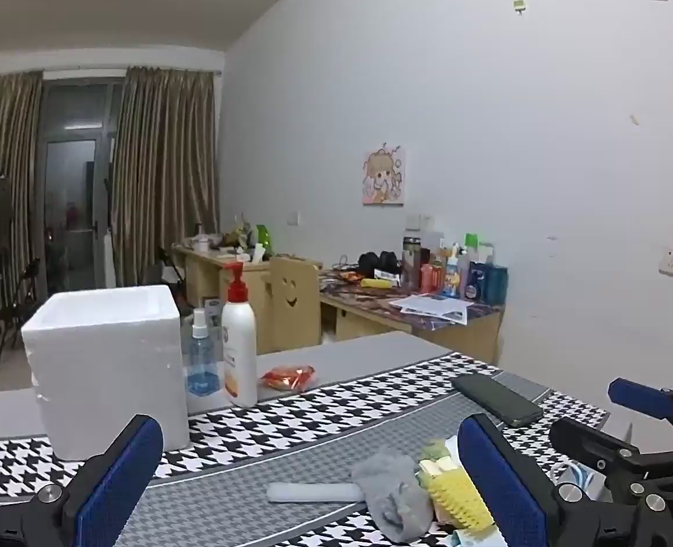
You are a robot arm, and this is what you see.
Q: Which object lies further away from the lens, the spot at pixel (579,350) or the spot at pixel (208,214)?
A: The spot at pixel (208,214).
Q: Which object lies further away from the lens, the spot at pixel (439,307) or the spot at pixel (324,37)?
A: The spot at pixel (324,37).
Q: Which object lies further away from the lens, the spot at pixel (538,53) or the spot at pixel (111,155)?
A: The spot at pixel (111,155).
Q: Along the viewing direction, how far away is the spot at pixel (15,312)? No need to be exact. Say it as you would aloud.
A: Seven feet.
